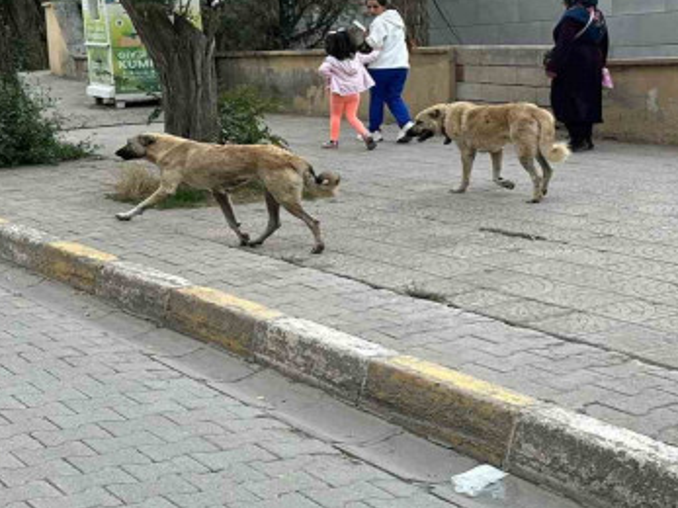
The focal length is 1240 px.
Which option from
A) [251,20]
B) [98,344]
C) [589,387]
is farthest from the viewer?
[251,20]

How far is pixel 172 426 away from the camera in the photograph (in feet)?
17.0

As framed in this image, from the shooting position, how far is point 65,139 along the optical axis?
50.5ft

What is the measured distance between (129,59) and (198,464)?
52.7ft

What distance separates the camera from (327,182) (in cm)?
804

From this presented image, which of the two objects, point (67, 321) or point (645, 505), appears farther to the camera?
point (67, 321)

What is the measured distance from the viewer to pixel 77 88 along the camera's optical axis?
2446 centimetres

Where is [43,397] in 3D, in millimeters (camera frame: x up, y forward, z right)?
(-647, 5574, -1329)

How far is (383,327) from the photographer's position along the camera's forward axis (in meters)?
6.16

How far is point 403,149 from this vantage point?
14.1m

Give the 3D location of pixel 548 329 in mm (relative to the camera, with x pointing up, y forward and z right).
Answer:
(-364, 5995, 1013)

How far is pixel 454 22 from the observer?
20.0 metres

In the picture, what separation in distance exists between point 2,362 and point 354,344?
1.80 metres

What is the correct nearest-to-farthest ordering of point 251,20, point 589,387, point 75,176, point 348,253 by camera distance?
point 589,387 → point 348,253 → point 75,176 → point 251,20

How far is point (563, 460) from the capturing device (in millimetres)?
4506

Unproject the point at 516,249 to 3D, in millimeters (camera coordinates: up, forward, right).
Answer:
(31, 7960, 1143)

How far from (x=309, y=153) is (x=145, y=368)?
8118mm

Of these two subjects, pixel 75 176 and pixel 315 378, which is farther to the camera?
pixel 75 176

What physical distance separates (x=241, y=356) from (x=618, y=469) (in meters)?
2.49

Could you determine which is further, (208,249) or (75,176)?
(75,176)

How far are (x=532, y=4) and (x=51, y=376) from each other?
13915 mm

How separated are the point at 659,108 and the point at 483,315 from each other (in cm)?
801

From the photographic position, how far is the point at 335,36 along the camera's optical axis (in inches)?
559
